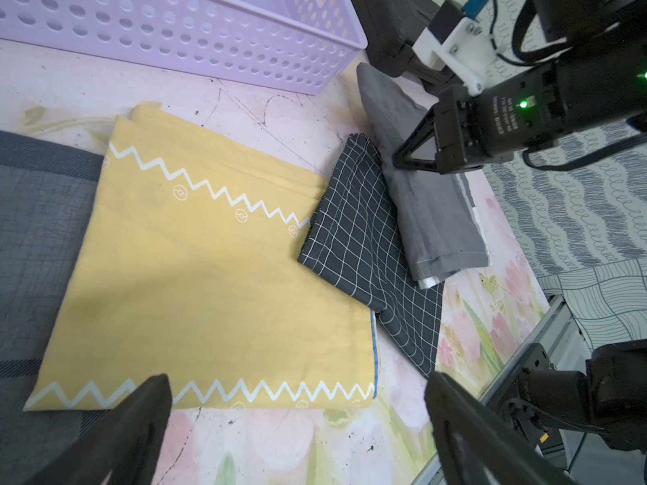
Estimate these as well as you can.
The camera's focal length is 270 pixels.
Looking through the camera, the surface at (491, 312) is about four hundred thirty-one millimetres away.
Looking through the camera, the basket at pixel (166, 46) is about two hundred twenty-one millimetres away.
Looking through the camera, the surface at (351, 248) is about two hundred seventy-five millimetres away.
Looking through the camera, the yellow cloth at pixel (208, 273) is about one hundred ninety-six millimetres away.
